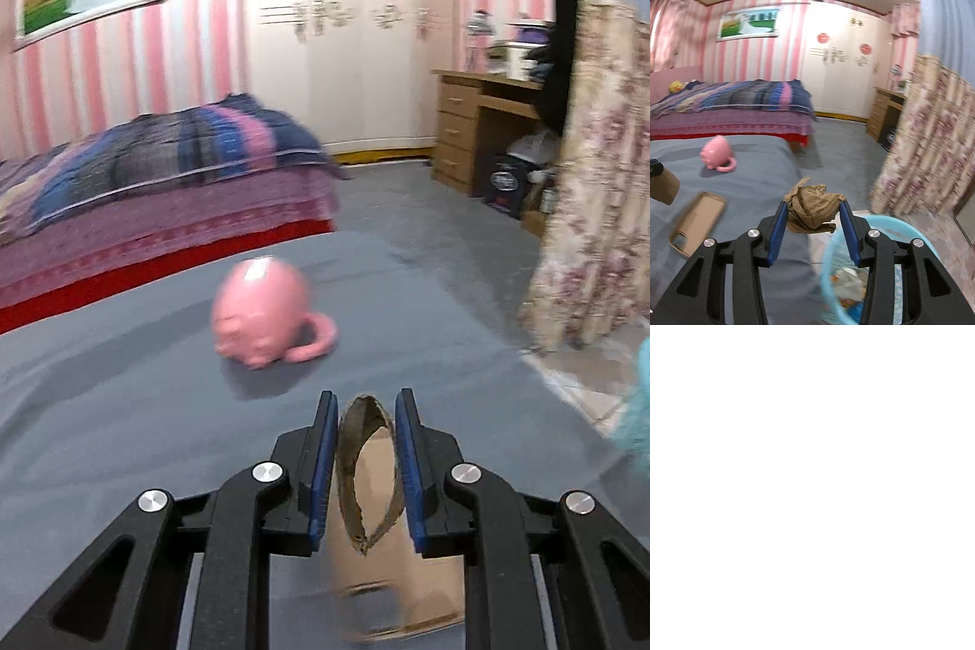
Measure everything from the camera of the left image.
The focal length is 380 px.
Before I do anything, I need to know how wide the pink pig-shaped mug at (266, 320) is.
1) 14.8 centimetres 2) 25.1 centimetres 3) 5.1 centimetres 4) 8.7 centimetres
4) 8.7 centimetres
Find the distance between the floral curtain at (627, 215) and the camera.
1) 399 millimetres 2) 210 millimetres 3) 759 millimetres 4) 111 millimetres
3) 759 millimetres
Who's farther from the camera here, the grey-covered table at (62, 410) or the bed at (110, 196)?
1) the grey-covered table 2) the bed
2) the bed
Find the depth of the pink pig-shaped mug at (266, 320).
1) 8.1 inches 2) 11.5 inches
2) 11.5 inches
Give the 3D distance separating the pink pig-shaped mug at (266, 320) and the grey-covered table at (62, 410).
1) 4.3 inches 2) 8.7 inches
2) 8.7 inches
